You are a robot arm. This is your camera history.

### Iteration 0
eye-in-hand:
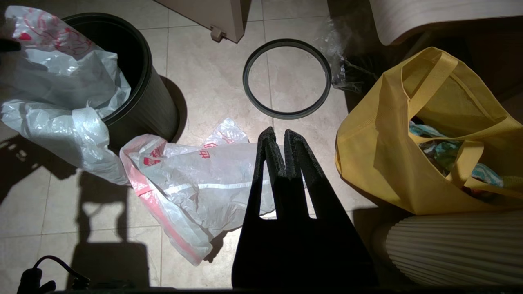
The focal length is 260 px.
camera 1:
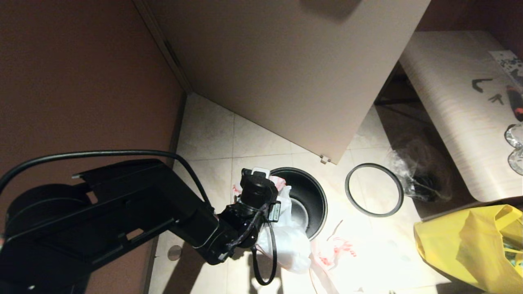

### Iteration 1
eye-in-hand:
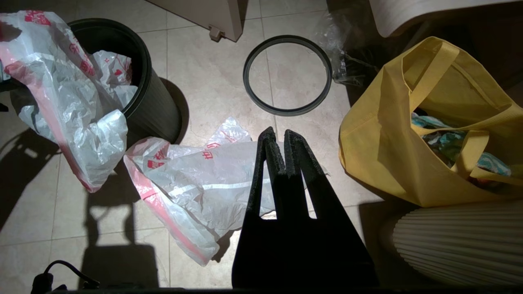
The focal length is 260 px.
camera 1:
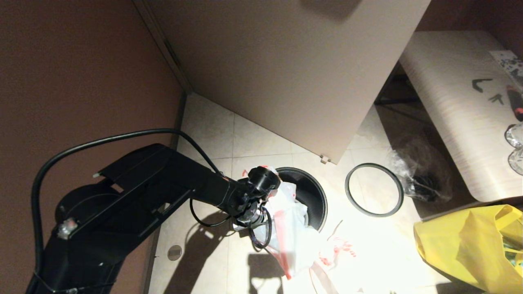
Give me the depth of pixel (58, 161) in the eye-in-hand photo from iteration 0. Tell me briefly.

About 701 millimeters from the camera.

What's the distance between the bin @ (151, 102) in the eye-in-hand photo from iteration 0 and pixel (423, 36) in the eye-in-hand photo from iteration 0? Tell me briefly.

Approximately 511 millimeters.

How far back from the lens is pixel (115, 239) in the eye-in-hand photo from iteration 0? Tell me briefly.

Around 640 millimeters.

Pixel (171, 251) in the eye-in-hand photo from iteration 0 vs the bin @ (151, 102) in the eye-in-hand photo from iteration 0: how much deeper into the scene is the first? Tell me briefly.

Something like 103 millimeters.

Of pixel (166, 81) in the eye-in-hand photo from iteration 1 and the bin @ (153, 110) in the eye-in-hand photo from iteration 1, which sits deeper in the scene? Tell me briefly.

Looks like pixel (166, 81) in the eye-in-hand photo from iteration 1.

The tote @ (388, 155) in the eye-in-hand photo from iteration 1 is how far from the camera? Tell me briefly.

556 millimeters or so.

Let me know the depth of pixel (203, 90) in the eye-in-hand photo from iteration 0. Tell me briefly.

758 millimeters, roughly.

